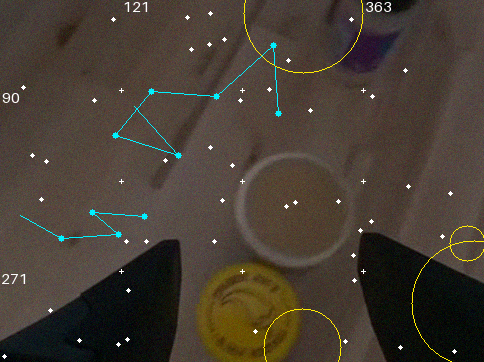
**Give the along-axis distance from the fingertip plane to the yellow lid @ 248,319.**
73 mm

